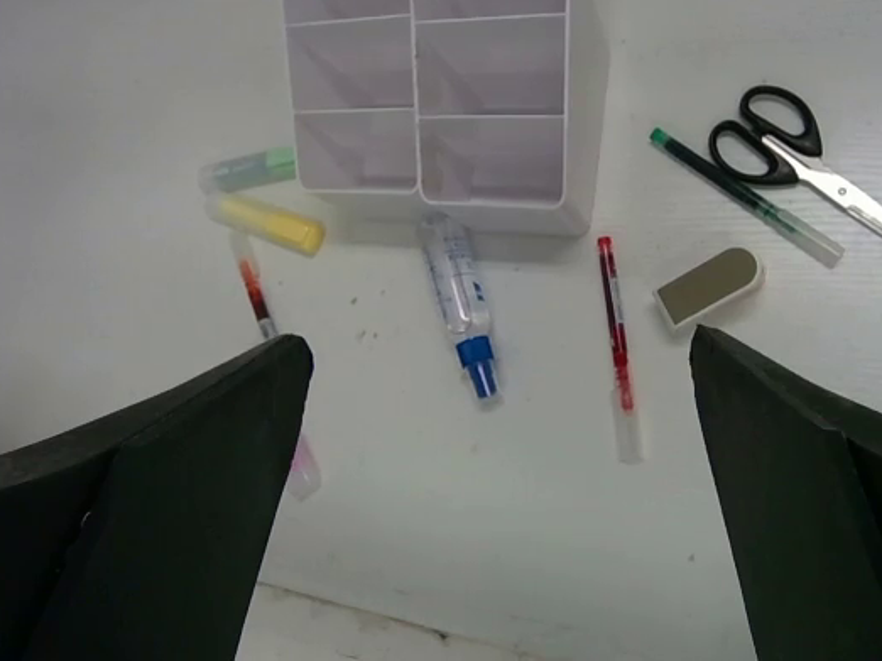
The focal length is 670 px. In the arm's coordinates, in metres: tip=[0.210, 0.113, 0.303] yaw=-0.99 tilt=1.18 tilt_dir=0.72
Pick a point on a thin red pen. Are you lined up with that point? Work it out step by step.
Thin red pen: at (629, 442)
Where the gripper would land if it went straight down: (667, 415)
Gap right in the picture ≈ -0.025 m
Gap up in the picture ≈ -0.016 m
Picture right, in the arm's axes = (cos(yaw), sin(yaw)) = (cos(-0.99), sin(-0.99)) = (0.549, -0.836)
Picture up, in the arm's axes = (-sin(yaw), cos(yaw)) = (0.836, 0.549)
Move = gap right * picture right + gap up * picture up = -0.025 * (0.549, -0.836) + (-0.016) * (0.836, 0.549) = (-0.027, 0.012) m
Target = tip + move = (0.210, 0.113) + (-0.027, 0.012) = (0.183, 0.125) m
Length of the move = sqrt((-0.027)^2 + 0.012^2) = 0.030 m
Lined up (within 0.02 m)? 0.030 >= 0.02, so no
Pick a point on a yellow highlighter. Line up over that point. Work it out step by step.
Yellow highlighter: at (254, 217)
Where the gripper would land if it went straight down: (667, 415)
Gap right in the picture ≈ -0.309 m
Gap up in the picture ≈ 0.160 m
Picture right, in the arm's axes = (cos(yaw), sin(yaw)) = (cos(-0.99), sin(-0.99)) = (0.549, -0.836)
Picture up, in the arm's axes = (-sin(yaw), cos(yaw)) = (0.836, 0.549)
Move = gap right * picture right + gap up * picture up = -0.309 * (0.549, -0.836) + 0.160 * (0.836, 0.549) = (-0.036, 0.346) m
Target = tip + move = (0.210, 0.113) + (-0.036, 0.346) = (0.174, 0.459) m
Length of the move = sqrt((-0.036)^2 + 0.346^2) = 0.348 m
Already lined up (within 0.02 m)? 0.348 >= 0.02, so no
